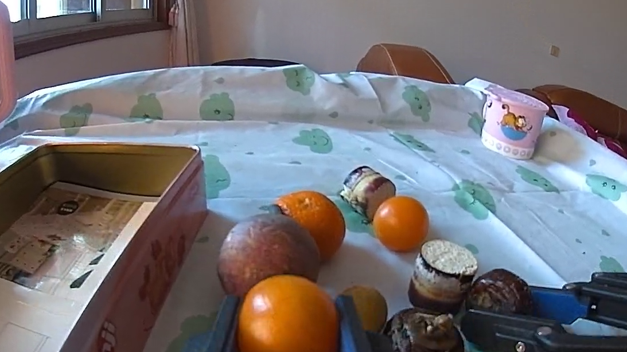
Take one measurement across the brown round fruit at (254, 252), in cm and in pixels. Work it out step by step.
Actual size ~ 4.4 cm
Edges: (217, 262), (313, 237)
Apparent size = sqrt((313 - 217)**2 + (262 - 237)**2) = 99 px
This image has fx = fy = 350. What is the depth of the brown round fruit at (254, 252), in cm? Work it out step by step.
Distance = focal length * actual size / apparent size = 350 * 4.4 / 99 = 15.6 cm
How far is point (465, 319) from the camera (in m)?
0.15
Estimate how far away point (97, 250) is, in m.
0.20
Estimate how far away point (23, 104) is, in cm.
37.1
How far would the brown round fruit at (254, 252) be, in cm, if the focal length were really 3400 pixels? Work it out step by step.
Distance = focal length * actual size / apparent size = 3400 * 4.4 / 99 = 151.1 cm
